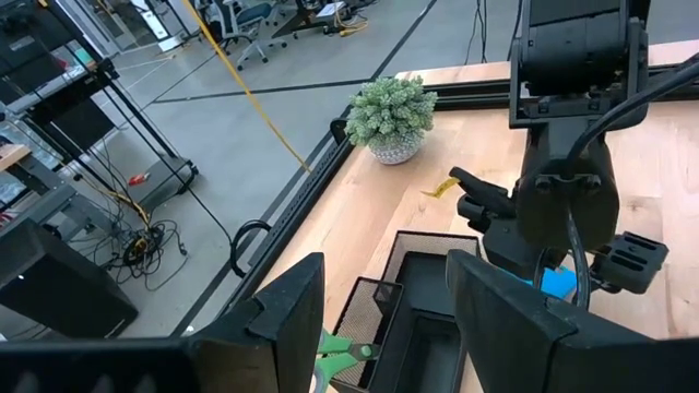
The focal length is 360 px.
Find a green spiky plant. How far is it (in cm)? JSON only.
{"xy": [389, 121], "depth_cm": 56.5}
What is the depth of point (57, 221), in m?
2.50
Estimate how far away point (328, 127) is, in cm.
268.7
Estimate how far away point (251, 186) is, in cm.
246.3
